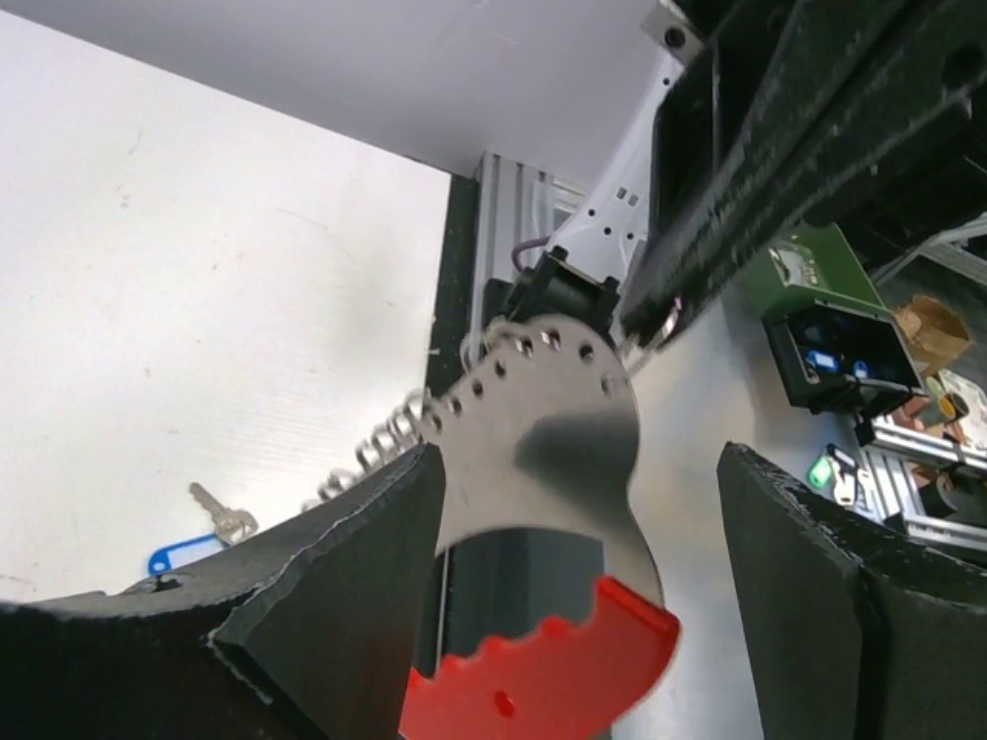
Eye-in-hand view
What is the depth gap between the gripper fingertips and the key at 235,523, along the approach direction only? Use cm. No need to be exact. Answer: The key at 235,523: 12 centimetres.
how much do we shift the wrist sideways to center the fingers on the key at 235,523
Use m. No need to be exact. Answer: Probably 0.24 metres to the left.
